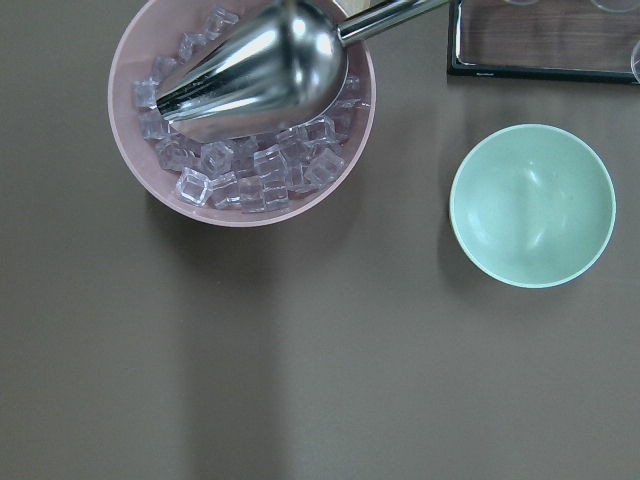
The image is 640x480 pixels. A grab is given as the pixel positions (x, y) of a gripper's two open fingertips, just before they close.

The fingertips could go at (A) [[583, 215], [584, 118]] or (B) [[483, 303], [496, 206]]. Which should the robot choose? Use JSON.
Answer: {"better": "B", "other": "finger_hits_object"}

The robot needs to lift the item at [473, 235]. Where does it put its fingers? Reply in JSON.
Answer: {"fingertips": [[505, 209], [511, 112]]}

